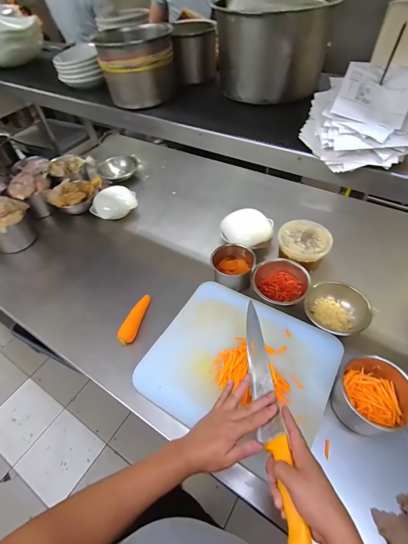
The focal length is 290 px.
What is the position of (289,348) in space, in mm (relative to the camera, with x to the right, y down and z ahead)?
(203, 179, 681)

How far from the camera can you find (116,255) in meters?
1.019

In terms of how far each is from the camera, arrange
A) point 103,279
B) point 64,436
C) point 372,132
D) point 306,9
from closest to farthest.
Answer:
point 372,132 → point 306,9 → point 103,279 → point 64,436

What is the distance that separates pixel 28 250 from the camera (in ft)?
3.544

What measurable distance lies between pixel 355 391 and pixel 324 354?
91 mm

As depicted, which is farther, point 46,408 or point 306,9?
point 46,408

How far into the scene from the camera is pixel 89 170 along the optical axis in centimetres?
137.1

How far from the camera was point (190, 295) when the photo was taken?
31.69 inches

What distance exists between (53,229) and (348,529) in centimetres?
118.2

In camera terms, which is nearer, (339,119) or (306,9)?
(339,119)

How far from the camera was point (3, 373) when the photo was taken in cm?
172.8

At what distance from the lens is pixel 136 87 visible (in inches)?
19.60

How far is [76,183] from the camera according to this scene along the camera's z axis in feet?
3.683

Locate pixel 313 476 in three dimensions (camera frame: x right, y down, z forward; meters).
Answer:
(0.149, 0.279, 0.394)

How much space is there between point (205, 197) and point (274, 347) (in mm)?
684

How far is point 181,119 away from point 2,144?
4.892 ft

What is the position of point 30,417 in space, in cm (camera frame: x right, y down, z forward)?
(-90.6, 76.1, 151.1)

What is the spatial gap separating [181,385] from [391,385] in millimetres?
438

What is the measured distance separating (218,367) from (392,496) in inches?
15.20

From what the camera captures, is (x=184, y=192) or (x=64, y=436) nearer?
(x=184, y=192)

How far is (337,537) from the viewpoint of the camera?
34.8cm

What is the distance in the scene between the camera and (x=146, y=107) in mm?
513

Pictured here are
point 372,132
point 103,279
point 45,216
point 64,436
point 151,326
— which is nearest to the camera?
point 372,132
